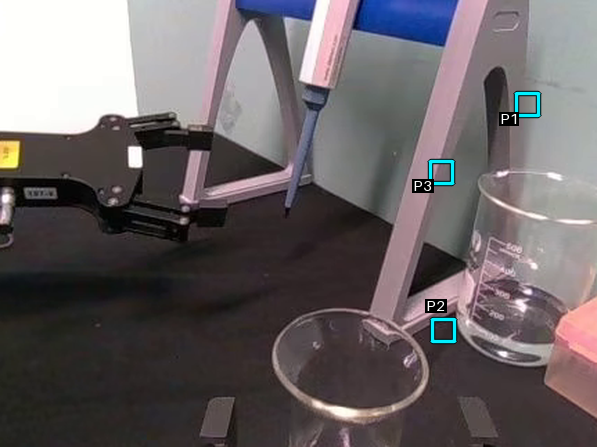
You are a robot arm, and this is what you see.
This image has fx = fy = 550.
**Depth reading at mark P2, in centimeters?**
41.4 cm.

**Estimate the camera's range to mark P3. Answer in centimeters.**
35.7 cm.

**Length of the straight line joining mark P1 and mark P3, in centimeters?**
13.2 cm.

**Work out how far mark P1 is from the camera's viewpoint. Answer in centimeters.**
43.2 cm.

